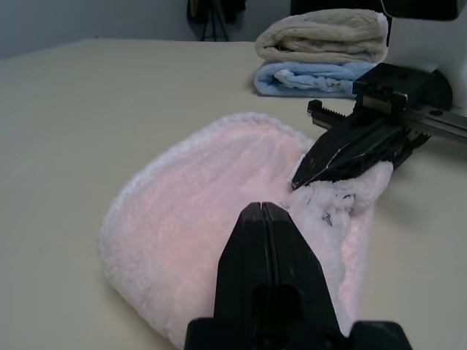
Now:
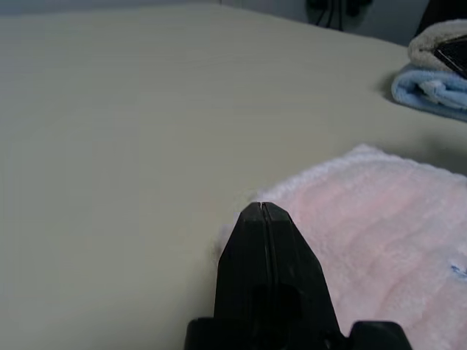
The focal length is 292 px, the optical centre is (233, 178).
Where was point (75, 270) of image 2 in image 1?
out of view
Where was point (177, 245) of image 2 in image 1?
[54, 291]
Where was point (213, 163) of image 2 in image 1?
[91, 199]
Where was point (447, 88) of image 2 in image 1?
[295, 74]
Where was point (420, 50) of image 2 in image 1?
[264, 47]
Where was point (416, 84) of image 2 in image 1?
[272, 76]
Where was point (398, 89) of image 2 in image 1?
[260, 83]
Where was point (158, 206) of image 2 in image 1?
[33, 260]
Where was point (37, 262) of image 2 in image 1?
out of view
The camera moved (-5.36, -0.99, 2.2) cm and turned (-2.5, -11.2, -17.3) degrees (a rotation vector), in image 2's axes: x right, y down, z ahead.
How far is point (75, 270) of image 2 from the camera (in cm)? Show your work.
Match in image 1: out of view, so can't triangulate
Depth by eye ≈ 15.8 cm
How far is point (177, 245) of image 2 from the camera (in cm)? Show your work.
Match in image 1: (54, 291)
Lens distortion: small
Corrected for the turn = (54, 291) rotated by (2.5, 11.2, 17.3) degrees = (106, 223)
Shift in x = 106 − 177 = -71 px
Pixels from centre = 106 − 233 = -127 px
Depth = (focal length × move right − pixels from centre × move ahead) ÷ shift = (292 × (-5.36) − (-127) × 2.2) ÷ (-71) = (-1565.12 − (-279.4)) ÷ (-71) = -1285.72 ÷ (-71) = 18.1 cm
